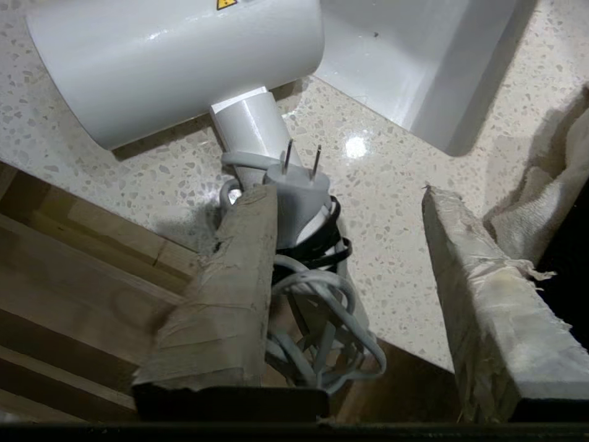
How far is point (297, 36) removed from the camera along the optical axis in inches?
7.82

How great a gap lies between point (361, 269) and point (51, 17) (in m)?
0.21

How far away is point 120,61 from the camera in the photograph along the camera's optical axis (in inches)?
6.90

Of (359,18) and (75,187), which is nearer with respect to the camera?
(75,187)

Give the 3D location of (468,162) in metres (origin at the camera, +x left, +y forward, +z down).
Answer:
(-0.127, 0.282, -0.043)

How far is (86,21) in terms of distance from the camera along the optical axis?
0.559 ft

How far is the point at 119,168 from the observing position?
236mm

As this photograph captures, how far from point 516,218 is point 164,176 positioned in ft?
0.77

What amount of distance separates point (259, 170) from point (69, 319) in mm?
716

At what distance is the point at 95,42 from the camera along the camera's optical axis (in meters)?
0.17

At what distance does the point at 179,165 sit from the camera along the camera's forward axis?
0.24 m

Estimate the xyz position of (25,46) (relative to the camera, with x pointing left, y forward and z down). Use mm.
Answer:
(151, 230, -98)

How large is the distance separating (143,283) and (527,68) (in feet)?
2.36

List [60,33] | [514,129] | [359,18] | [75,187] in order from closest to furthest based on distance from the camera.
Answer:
[60,33]
[75,187]
[514,129]
[359,18]

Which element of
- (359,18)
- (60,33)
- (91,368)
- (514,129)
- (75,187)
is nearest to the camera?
(60,33)

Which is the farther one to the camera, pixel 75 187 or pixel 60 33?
pixel 75 187

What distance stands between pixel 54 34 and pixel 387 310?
0.759 feet

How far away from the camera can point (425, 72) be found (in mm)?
423

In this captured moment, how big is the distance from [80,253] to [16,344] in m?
0.19

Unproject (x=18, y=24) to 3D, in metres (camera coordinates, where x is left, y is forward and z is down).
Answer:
(0.154, 0.229, -0.110)

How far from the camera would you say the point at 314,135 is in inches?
10.18

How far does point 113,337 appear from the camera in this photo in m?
0.78

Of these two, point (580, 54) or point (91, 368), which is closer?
point (580, 54)
